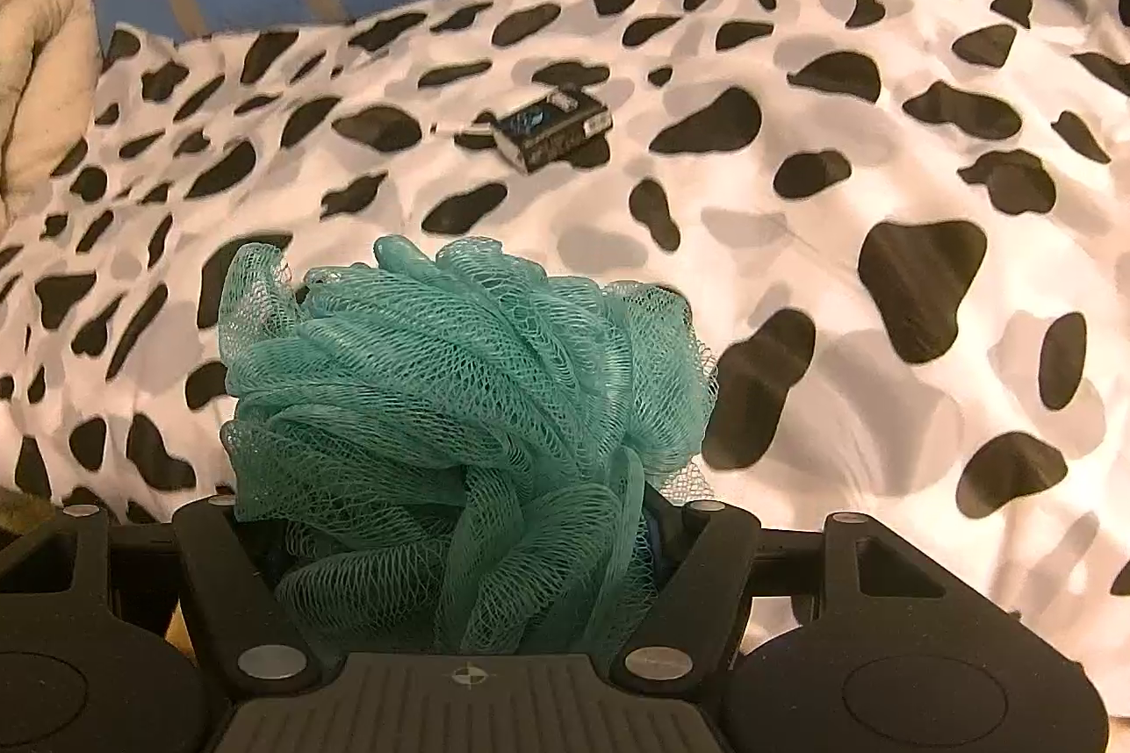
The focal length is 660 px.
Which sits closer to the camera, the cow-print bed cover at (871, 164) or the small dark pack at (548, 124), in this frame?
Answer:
The cow-print bed cover.
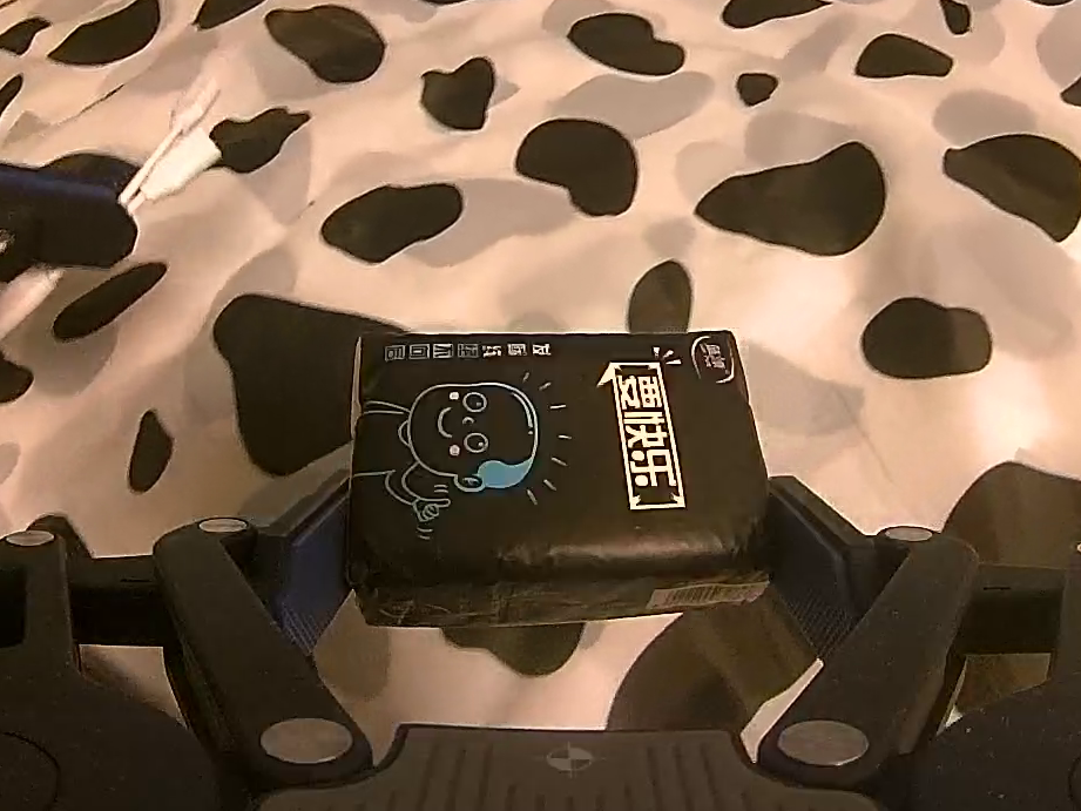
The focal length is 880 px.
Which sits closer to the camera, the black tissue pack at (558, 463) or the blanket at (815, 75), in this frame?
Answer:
The black tissue pack.
